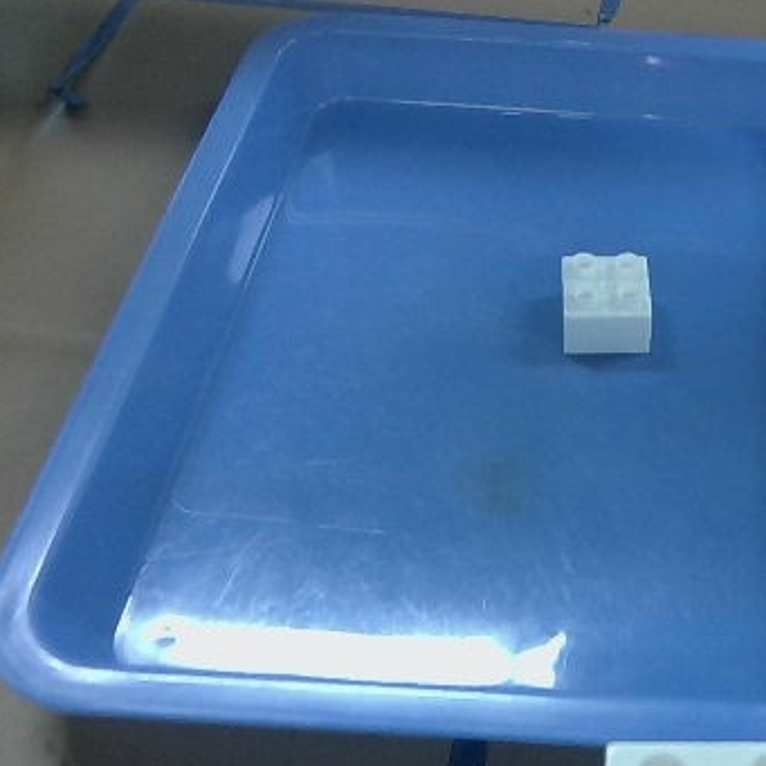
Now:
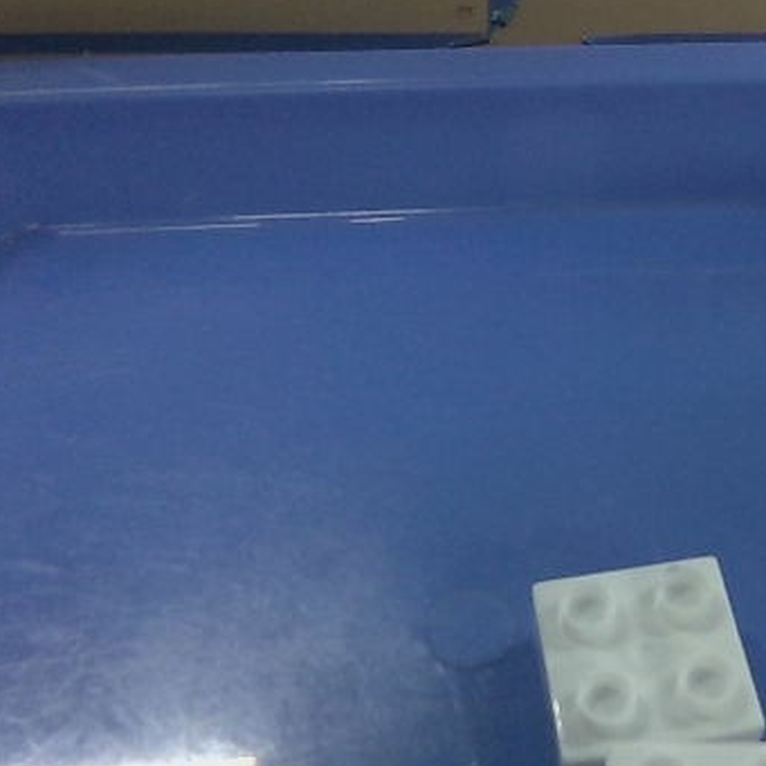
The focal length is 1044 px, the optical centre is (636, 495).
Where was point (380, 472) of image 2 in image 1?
[501, 222]
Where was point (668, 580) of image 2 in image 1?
[621, 262]
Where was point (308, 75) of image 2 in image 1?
[493, 33]
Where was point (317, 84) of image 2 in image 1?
[497, 37]
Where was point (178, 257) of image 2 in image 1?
[415, 119]
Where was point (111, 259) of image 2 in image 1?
[382, 116]
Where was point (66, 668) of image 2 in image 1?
[354, 275]
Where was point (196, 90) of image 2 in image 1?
[438, 35]
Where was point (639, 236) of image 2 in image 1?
[653, 136]
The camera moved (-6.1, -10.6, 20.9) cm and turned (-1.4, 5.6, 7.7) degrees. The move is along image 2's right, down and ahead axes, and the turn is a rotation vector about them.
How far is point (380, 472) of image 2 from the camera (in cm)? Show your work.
Same point in image 1: (501, 222)
Lens distortion: small
With the camera's turn undone = (501, 222) rotated by (1.4, -5.6, -7.7) degrees = (356, 217)
Disparity in y = 217 - 472 = -255 px
Pixels from centre = 217 - 495 = -278 px
Depth = (focal length * move down - pixels from centre * move ahead) / disparity = (1044 * (-10.6) - (-278) * 20.9) / (-255) = (-11066.4 - (-5810.2)) / (-255) = -5256.2 / (-255) = 20.6 cm
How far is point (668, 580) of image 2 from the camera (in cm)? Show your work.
Same point in image 1: (621, 262)
Lens distortion: small
With the camera's turn undone = (621, 262) rotated by (1.4, -5.6, -7.7) degrees = (485, 244)
Disparity in y = 244 - 580 = -336 px
Pixels from centre = 244 - 495 = -251 px
Depth = (focal length * move down - pixels from centre * move ahead) / disparity = (1044 * (-10.6) - (-251) * 20.9) / (-336) = (-11066.4 - (-5245.9)) / (-336) = -5820.5 / (-336) = 17.3 cm
